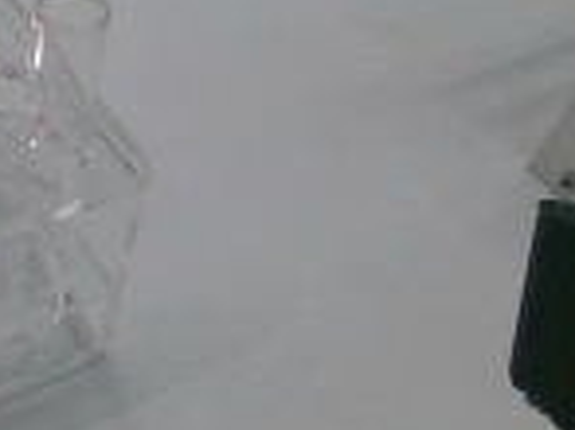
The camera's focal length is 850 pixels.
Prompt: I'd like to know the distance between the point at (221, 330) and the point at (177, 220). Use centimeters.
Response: 4.4

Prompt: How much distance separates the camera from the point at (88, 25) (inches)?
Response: 6.3

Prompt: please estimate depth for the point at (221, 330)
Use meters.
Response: 0.252

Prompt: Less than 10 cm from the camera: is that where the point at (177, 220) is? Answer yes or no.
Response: no

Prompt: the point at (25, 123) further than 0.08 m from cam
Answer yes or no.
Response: yes

